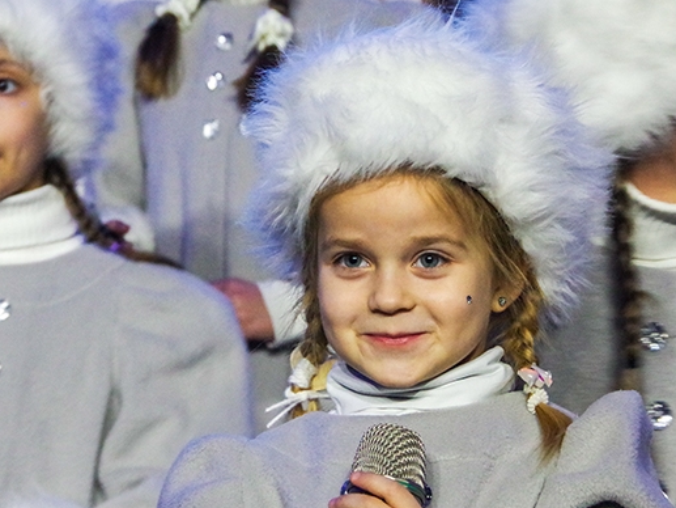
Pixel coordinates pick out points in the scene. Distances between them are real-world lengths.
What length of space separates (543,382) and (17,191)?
1682mm

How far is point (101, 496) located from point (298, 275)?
1073 millimetres

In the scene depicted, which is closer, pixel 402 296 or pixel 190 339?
pixel 402 296

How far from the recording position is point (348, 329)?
411 centimetres

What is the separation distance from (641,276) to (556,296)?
79 cm

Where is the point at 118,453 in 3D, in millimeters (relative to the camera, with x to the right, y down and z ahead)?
(-380, 345, 5368)

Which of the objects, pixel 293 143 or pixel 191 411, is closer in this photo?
pixel 293 143

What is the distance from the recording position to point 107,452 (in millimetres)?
5369

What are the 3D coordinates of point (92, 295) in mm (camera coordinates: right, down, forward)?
(-437, 73, 5520)

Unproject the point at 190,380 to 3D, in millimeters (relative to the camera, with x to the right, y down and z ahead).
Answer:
(-261, 223, 5477)

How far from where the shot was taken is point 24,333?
5.46 metres

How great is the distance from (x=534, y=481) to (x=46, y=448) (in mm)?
1515

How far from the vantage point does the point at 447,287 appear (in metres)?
4.07

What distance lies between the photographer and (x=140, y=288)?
5.56 m

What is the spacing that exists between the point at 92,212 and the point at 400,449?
93.8 inches

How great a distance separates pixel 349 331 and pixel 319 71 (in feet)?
1.29

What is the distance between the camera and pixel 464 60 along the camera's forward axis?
4199mm

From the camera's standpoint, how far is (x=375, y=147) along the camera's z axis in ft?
13.3

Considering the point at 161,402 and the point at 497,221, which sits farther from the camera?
the point at 161,402

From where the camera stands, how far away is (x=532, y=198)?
13.7ft

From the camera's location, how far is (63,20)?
5763mm
